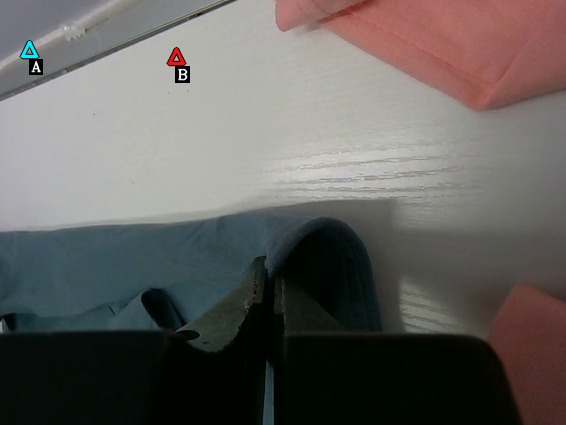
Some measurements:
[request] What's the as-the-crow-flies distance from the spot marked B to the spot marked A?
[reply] About 0.242 meters.
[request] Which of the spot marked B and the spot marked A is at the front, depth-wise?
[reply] The spot marked B.
